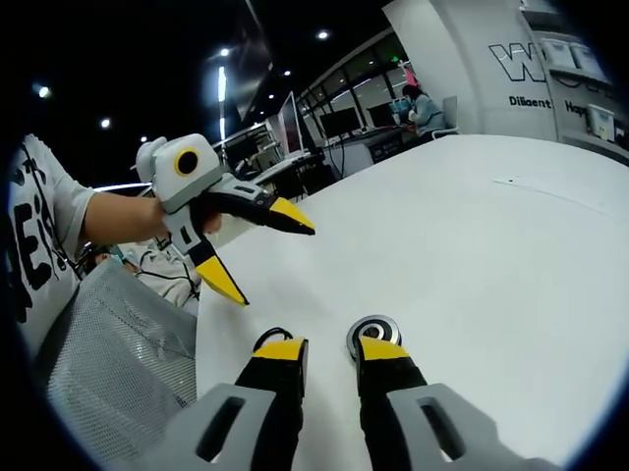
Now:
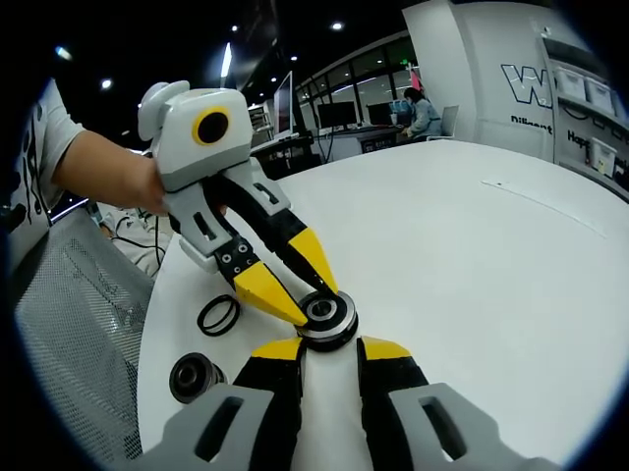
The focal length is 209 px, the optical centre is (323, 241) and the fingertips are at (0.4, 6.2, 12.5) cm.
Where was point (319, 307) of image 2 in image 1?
[369, 331]
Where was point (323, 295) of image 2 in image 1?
[370, 321]
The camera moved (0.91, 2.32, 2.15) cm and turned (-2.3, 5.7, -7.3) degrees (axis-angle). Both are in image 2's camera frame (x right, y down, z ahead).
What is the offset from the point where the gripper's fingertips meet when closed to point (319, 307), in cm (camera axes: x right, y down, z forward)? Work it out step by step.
Same point in image 1: (369, 331)
Lens distortion: too large to triangulate
Estimated depth ≈ 13.1 cm
Right of the camera ≈ -0.3 cm
Down from the camera ≈ 4.3 cm
From the fingertips = (right, down, depth) − fingertips = (-0.3, 4.3, 13.1) − (0.4, 6.2, 12.5) = (-0.7, -1.9, 0.6) cm
Is that point where the fingertips would close? no
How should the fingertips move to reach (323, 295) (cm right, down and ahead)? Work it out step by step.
Same point in image 1: (370, 321)
Lens distortion: too large to triangulate
Estimated depth ≈ 13.7 cm
Right of the camera ≈ 0.0 cm
Down from the camera ≈ 3.7 cm
From the fingertips = (right, down, depth) − fingertips = (0.0, 3.7, 13.7) − (0.4, 6.2, 12.5) = (-0.4, -2.5, 1.2) cm
Is that point where the fingertips would close? no
